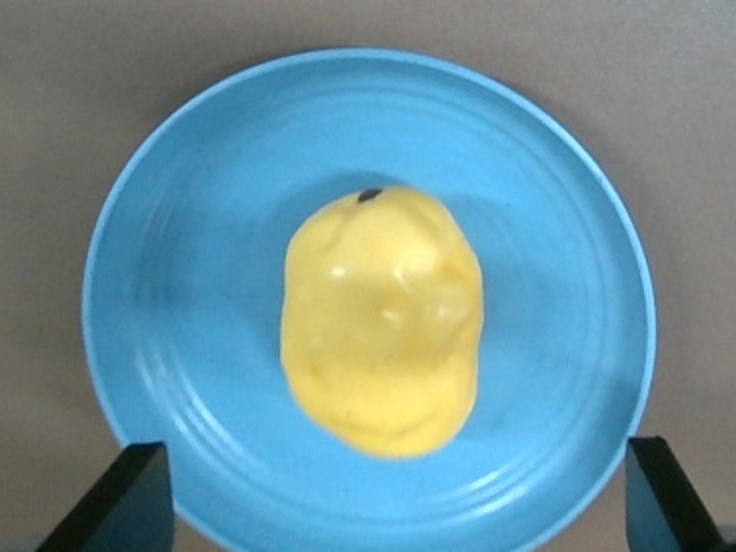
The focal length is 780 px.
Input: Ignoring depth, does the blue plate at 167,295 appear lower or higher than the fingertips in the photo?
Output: The blue plate at 167,295 is higher in the photo.
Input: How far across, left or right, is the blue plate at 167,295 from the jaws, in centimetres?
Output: Roughly 9.0 cm to the left.
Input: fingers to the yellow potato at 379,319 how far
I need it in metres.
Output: Around 0.069 m, I'd say.
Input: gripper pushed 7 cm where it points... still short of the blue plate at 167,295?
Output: yes
